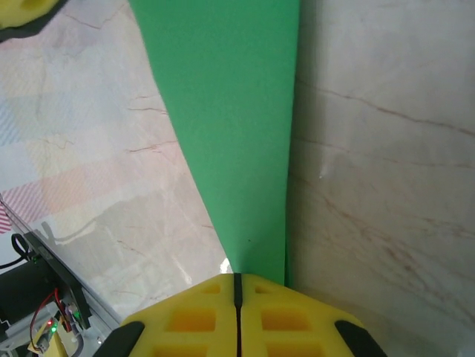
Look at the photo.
> If the jaws kept going straight ahead, would they pass within 3 cm of the paper plane at (230, 111)? Write 1 for yes and 0 for no.
0
> Camera-to-paper plane at (230, 111) range? No need to be exact.
7 cm
